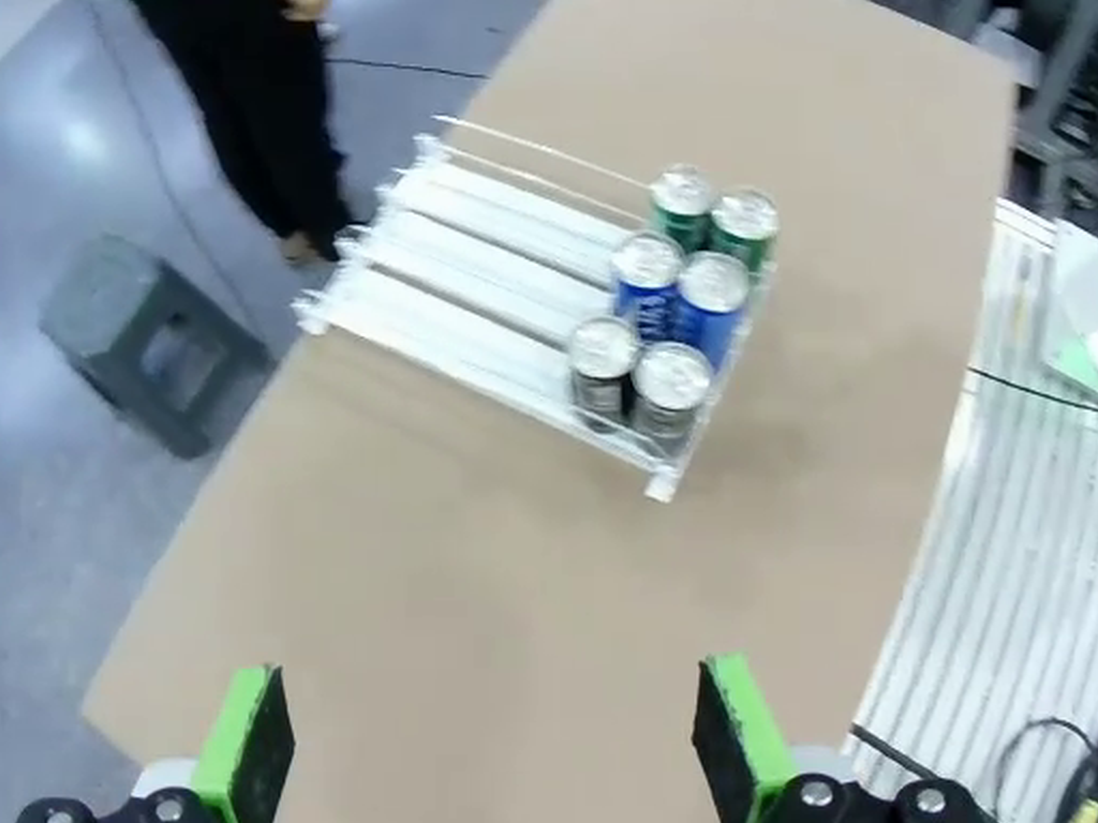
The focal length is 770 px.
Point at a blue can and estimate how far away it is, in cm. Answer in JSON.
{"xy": [646, 266], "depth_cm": 55.2}
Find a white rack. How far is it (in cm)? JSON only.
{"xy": [475, 273], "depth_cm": 72.7}
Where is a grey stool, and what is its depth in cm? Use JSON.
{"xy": [121, 298], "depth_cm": 137.9}
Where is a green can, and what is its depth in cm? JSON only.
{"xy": [685, 198], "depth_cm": 57.0}
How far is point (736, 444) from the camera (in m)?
0.64
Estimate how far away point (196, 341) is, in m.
1.70
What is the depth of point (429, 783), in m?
0.57
